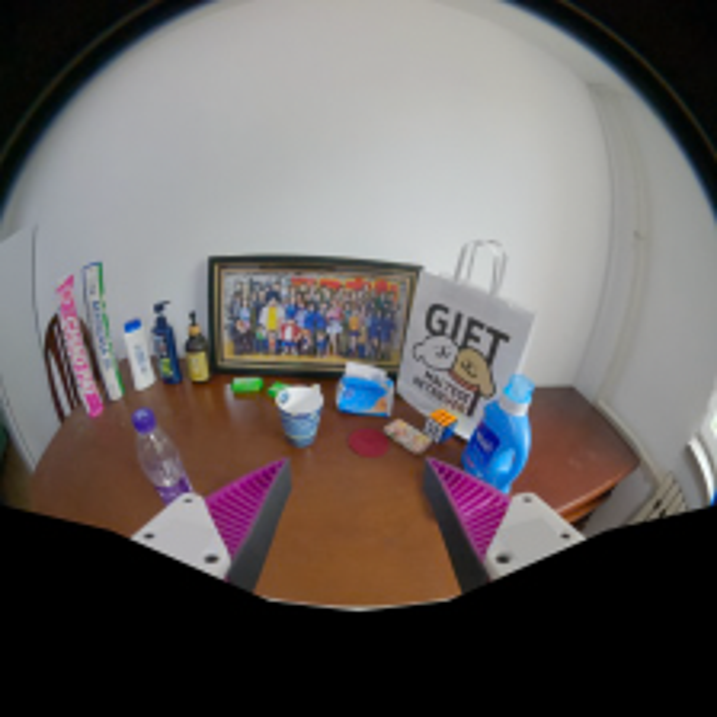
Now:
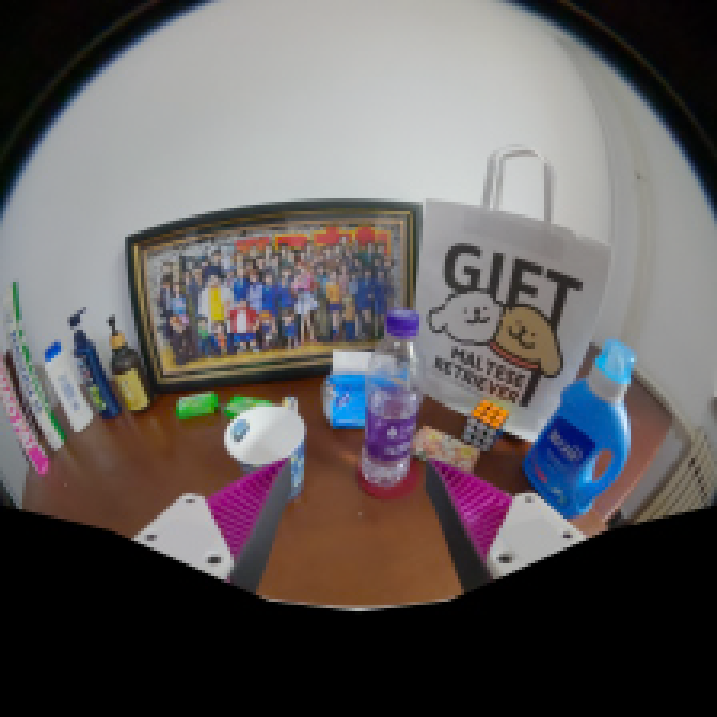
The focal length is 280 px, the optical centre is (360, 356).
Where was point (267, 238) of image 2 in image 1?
[313, 279]
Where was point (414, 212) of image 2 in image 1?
[417, 273]
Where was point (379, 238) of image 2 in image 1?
[390, 288]
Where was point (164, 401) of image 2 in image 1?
[220, 378]
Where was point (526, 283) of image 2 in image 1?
[474, 333]
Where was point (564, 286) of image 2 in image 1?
[497, 338]
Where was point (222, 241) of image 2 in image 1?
[282, 276]
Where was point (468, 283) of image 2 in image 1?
[439, 329]
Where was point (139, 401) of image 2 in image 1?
[201, 375]
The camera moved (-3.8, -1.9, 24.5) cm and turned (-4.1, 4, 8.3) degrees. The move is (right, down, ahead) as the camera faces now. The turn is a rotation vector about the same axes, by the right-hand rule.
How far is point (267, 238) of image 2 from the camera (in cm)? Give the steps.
Match in image 1: (313, 279)
Lens distortion: too large to triangulate
Depth ≈ 46.8 cm
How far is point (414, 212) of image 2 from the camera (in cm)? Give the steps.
Match in image 1: (417, 273)
Lens distortion: too large to triangulate
Depth ≈ 49.5 cm
